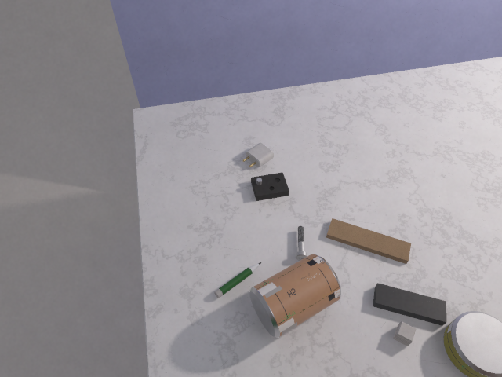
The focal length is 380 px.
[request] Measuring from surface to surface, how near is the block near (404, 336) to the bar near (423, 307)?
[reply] 0.019 meters
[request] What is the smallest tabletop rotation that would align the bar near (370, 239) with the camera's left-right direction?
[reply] 22°
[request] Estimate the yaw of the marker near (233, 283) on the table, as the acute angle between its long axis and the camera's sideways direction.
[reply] 39°
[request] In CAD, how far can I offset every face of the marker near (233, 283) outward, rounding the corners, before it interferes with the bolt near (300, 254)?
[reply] 0.054 meters
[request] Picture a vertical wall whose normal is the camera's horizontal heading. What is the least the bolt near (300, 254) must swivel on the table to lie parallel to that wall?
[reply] 87°
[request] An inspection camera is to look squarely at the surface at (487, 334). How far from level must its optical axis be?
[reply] 90°
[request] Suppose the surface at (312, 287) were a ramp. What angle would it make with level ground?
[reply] 23°
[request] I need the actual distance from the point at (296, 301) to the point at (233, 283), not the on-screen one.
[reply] 0.116 meters
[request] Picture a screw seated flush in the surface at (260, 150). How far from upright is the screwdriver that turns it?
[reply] 1°
